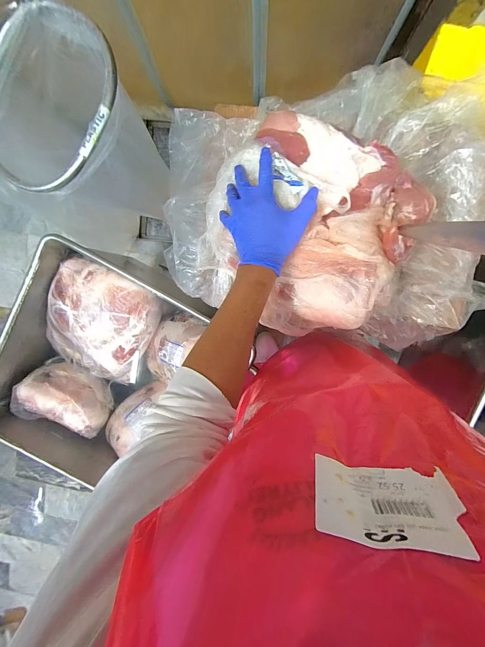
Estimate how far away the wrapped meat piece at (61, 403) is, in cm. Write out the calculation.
Endpoints: (13, 386), (109, 416)
Real size ≈ 34.4 cm
Size in the image = √((109 − 13)² + (416 − 386)²) = 101 px
Focal length ≈ 280 px
Depth = focal length × real size / size in the image = 280 × 34.4 / 101 = 95.4 cm
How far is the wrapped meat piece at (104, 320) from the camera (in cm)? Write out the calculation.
Endpoints: (48, 292), (154, 335)
Real size ≈ 36.7 cm
Size in the image = √((154 − 48)² + (335 − 292)²) = 114 px
Depth = focal length × real size / size in the image = 280 × 36.7 / 114 = 90.1 cm
